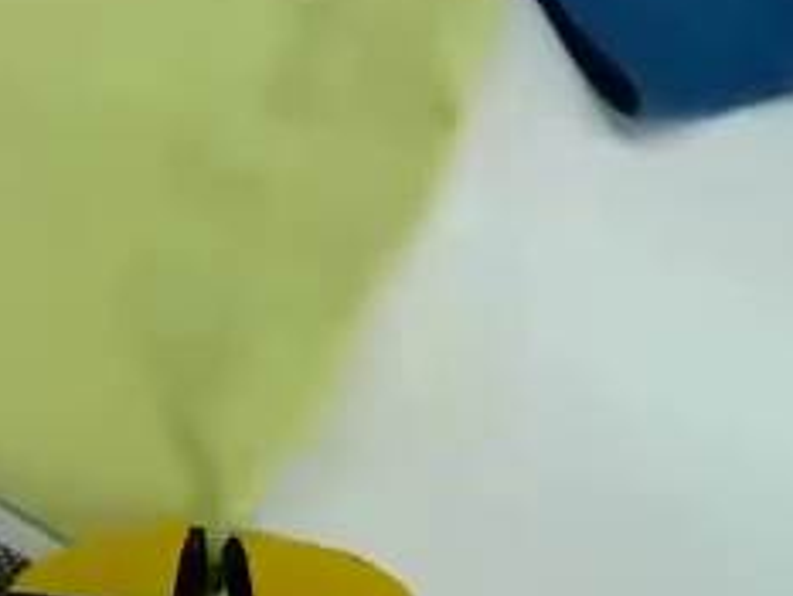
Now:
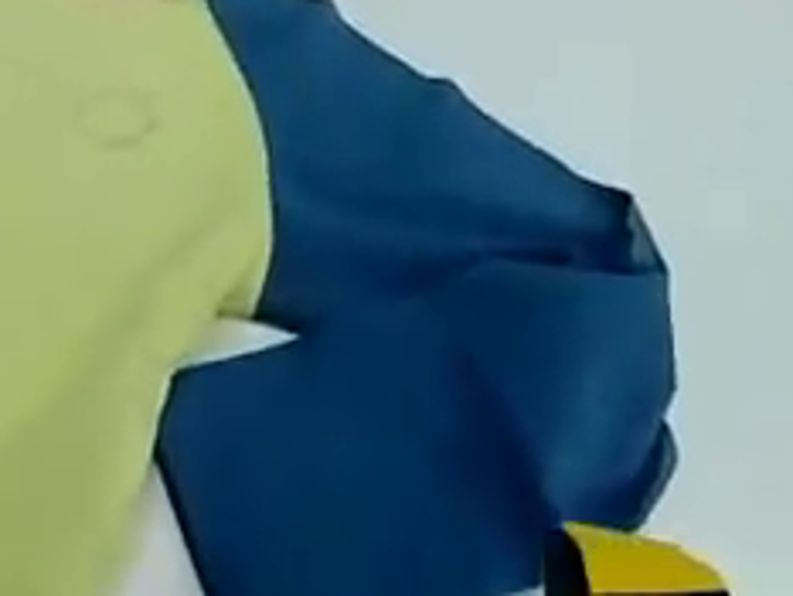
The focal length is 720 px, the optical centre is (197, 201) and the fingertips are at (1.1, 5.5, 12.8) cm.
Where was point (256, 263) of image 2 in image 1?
out of view
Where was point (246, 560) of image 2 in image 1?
[623, 27]
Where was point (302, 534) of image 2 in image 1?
[660, 8]
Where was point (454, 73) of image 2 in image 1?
out of view
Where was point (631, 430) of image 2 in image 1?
out of view
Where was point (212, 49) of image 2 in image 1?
out of view
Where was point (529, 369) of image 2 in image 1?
out of view
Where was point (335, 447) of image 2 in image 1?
out of view
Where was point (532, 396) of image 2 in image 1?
out of view
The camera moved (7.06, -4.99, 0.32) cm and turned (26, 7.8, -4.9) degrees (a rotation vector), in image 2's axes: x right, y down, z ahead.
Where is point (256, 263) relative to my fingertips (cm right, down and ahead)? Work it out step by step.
Match in image 1: out of view, so can't triangulate
Estimated depth: about 22.4 cm
Right of the camera = (x - centre x) * depth / focal length = (256 - 197) * 22.4 / 720 = 1.8 cm
Down from the camera = (y - centre y) * depth / focal length = (263 - 201) * 22.4 / 720 = 1.9 cm
Offset = (right, down, depth) - fingertips = (1.8, 1.9, 22.4) - (1.1, 5.5, 12.8) = (0.7, -3.6, 9.6) cm
Between the fingers? no
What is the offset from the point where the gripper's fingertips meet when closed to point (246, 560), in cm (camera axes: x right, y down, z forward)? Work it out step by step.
Match in image 1: (623, 27)
Lens distortion: too large to triangulate
Estimated depth: about 16.4 cm
Right of the camera: about 1.2 cm
Down from the camera: about 9.0 cm
Offset = (right, down, depth) - fingertips = (1.2, 9.0, 16.4) - (1.1, 5.5, 12.8) = (0.1, 3.5, 3.6) cm
Between the fingers? no
